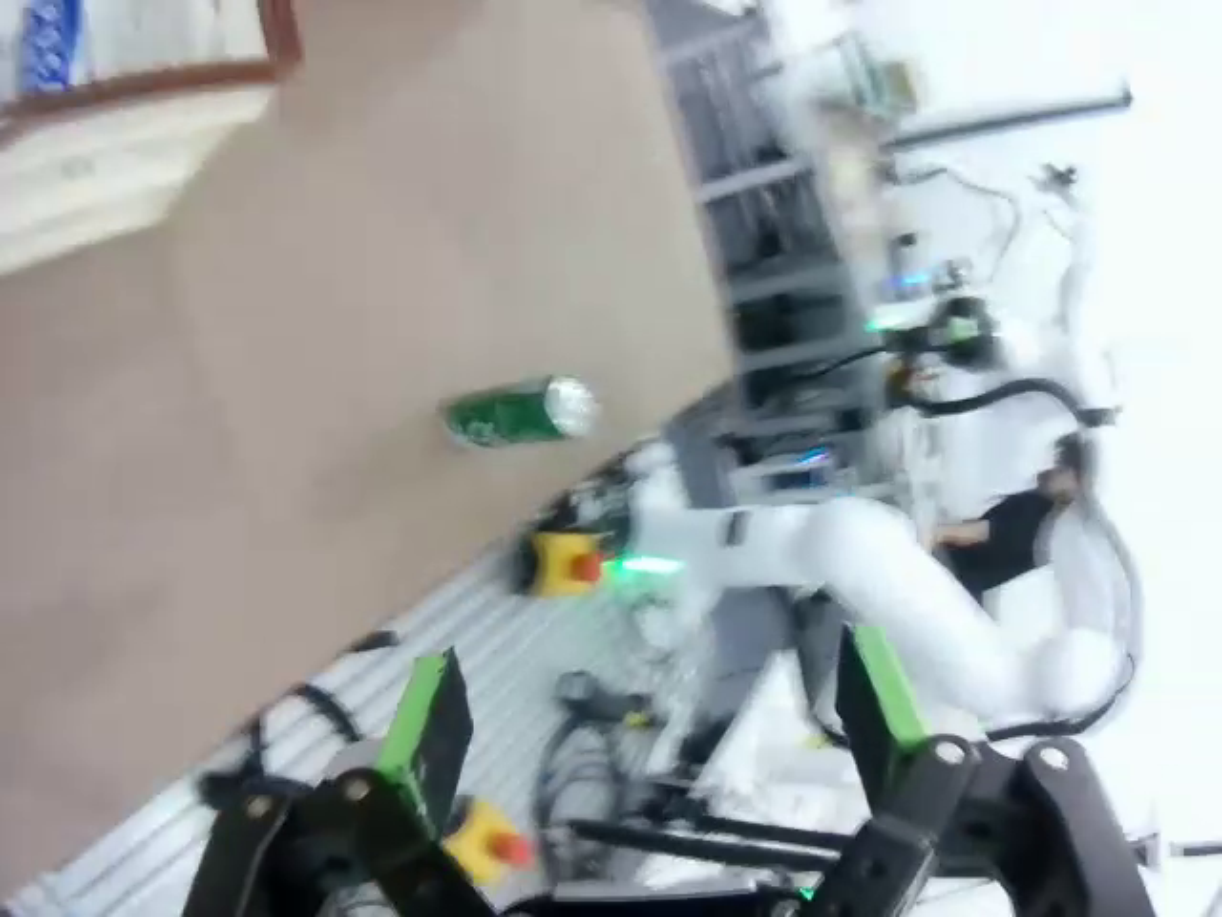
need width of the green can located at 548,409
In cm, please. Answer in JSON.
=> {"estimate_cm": 4.7}
